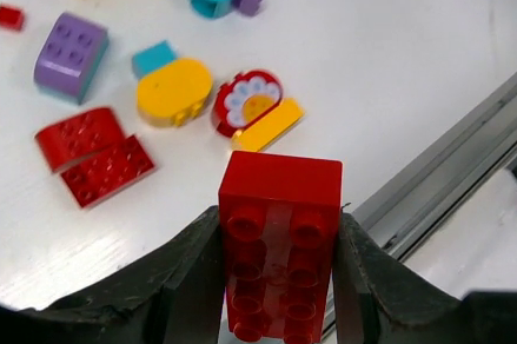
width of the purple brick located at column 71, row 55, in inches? ~1.6 in.
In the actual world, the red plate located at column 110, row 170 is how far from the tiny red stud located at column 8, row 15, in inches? ~5.8 in.
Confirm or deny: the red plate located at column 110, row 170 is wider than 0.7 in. Yes.
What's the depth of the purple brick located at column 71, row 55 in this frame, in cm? ~34.0 cm.
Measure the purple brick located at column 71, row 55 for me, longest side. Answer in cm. ~6.3 cm.
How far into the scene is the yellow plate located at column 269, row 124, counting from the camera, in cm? ~39.0 cm.
